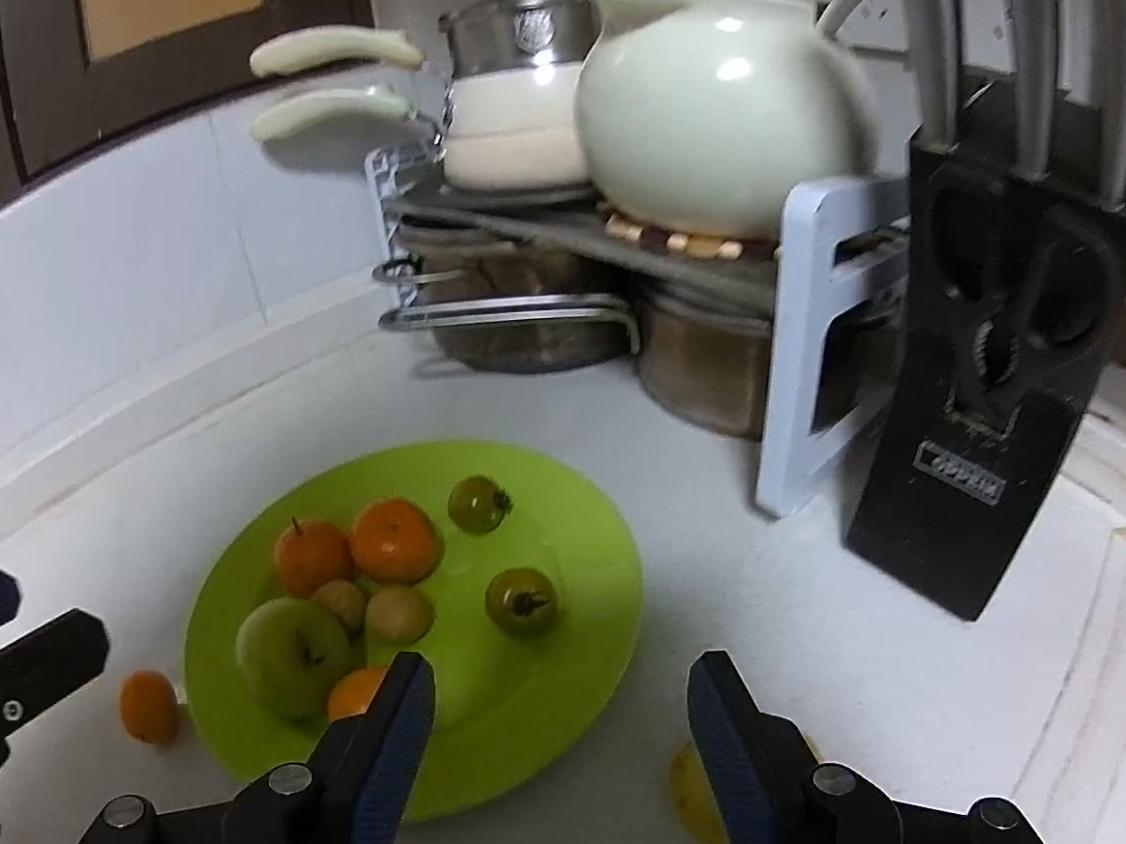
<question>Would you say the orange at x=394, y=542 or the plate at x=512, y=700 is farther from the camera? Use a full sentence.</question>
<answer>Between the orange at x=394, y=542 and the plate at x=512, y=700, the greater distance from the camera belongs to the orange.</answer>
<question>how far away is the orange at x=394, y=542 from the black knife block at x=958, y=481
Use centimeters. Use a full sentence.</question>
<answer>The vector from the black knife block at x=958, y=481 to the orange at x=394, y=542 has a length of 24.9 cm.</answer>
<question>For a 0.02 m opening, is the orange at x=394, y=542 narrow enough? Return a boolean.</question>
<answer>False</answer>
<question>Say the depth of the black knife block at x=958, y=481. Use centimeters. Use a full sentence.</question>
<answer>The black knife block at x=958, y=481 appears at a camera distance of 21.3 cm.</answer>
